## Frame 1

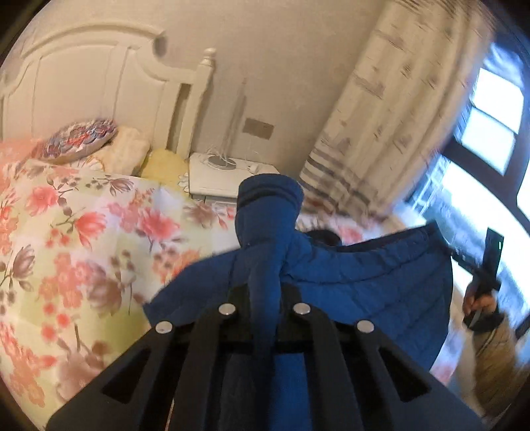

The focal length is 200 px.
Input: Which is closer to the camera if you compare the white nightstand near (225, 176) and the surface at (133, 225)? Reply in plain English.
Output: That's the surface at (133, 225).
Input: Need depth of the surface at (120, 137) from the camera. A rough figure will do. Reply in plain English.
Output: 66 centimeters.
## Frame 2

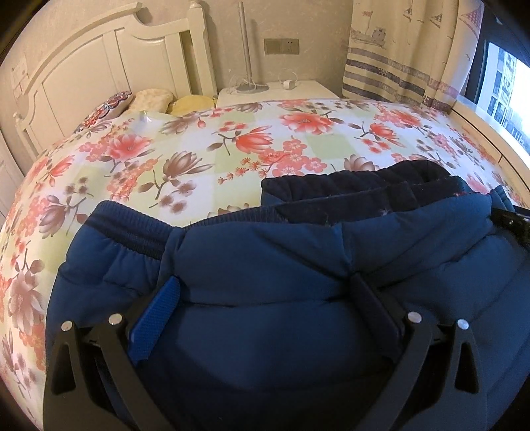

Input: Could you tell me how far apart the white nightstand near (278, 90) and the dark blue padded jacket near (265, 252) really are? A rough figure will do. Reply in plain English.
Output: My estimate is 89 centimeters.
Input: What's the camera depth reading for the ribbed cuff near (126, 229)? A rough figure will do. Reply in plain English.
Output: Estimated at 11 centimeters.
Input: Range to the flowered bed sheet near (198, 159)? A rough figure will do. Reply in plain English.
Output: 23 centimeters, roughly.
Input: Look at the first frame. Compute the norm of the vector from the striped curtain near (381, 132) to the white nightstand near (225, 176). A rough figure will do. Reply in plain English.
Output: Roughly 74 centimeters in a straight line.
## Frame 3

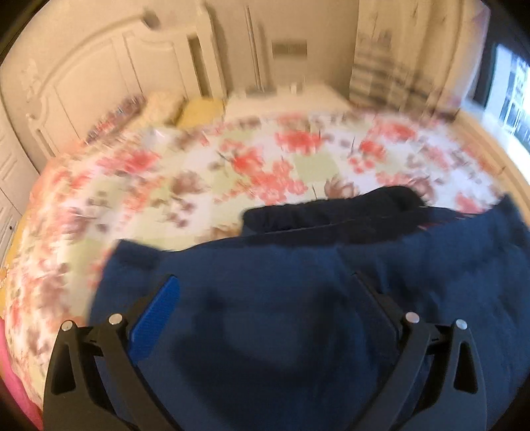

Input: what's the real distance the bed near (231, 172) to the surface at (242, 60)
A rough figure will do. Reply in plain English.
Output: About 87 centimeters apart.
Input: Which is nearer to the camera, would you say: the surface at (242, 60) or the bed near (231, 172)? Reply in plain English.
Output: That would be the bed near (231, 172).
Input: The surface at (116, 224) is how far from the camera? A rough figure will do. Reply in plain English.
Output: Somewhere near 24 centimeters.
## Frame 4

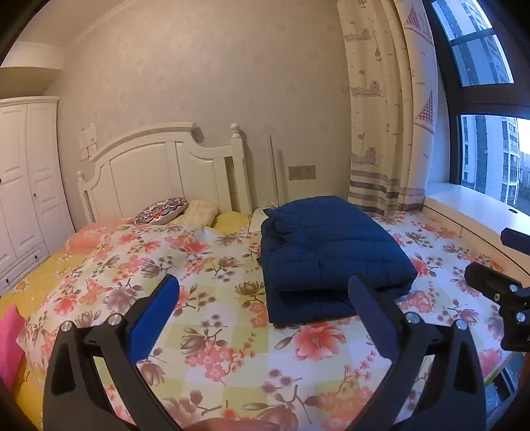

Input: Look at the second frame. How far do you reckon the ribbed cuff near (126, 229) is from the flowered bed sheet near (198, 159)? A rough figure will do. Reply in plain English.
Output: Roughly 15 centimeters.
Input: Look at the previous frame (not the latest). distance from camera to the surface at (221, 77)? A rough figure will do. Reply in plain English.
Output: It's roughly 81 centimeters from the lens.
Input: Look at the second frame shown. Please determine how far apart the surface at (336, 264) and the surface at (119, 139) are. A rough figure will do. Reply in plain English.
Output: 37 centimeters or so.
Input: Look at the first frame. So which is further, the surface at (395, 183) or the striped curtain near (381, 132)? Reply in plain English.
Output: The striped curtain near (381, 132) is farther.
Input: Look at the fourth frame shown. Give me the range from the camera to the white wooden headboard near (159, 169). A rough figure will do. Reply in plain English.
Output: Depth: 123 centimeters.
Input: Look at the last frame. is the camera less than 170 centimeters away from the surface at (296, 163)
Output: Yep.
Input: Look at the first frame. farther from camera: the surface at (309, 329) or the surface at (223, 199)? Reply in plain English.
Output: I think the surface at (223, 199).
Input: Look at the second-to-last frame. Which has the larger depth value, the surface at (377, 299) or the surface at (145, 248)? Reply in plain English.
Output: The surface at (145, 248) is the more distant one.
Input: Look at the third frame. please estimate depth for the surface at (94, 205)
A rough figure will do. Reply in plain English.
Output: Its depth is about 24 centimeters.
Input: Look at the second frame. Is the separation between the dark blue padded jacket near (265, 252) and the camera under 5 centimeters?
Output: Nope.
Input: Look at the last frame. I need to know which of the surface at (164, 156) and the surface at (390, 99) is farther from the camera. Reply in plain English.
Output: The surface at (164, 156), I'd say.
